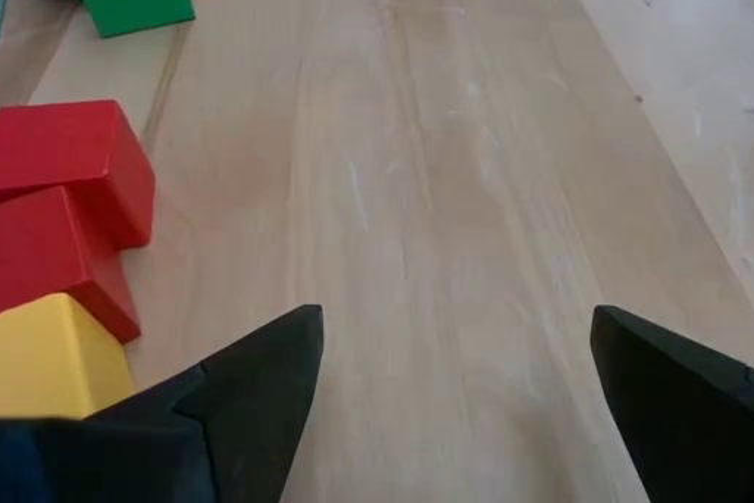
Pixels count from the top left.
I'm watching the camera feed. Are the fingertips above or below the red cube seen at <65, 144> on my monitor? below
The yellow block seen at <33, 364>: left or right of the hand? left
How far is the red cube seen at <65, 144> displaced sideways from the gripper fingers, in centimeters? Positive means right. -10.0
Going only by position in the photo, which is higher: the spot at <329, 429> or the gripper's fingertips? the gripper's fingertips
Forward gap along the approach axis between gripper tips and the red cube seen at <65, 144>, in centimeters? 2.6
